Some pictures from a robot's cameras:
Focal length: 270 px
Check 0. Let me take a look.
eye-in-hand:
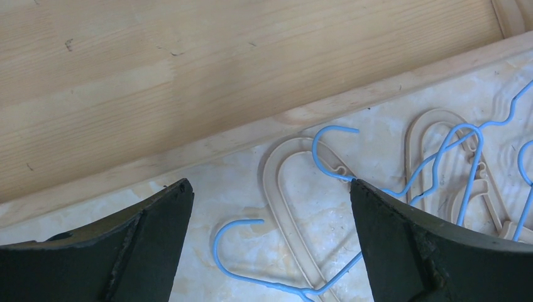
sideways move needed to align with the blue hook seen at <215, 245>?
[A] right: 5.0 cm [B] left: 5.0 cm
B
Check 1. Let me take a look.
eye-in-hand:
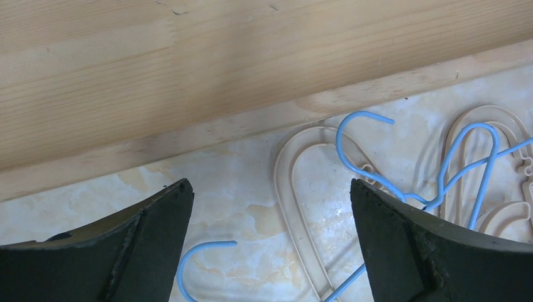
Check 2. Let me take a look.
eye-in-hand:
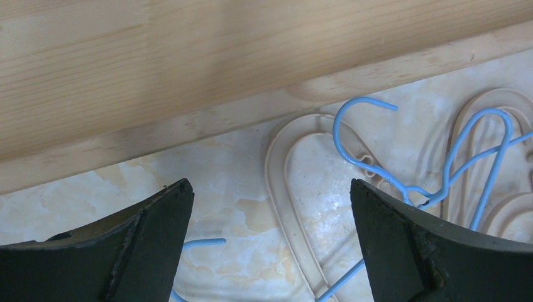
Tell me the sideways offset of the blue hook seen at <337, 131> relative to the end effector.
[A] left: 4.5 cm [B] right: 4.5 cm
B
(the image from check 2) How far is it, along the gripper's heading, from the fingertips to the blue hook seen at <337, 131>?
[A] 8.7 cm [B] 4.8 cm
B
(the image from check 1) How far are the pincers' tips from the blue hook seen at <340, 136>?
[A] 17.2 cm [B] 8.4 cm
B
